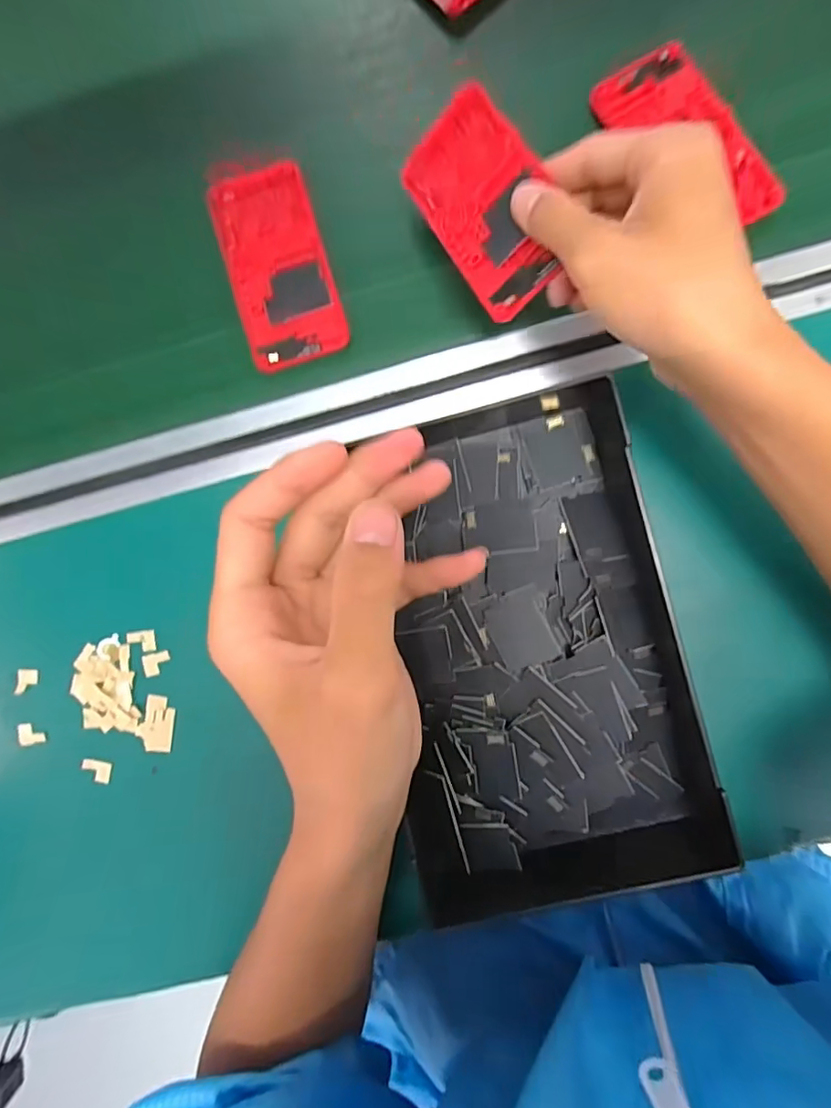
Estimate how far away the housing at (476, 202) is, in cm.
29.9
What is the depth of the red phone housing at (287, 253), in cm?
34.3
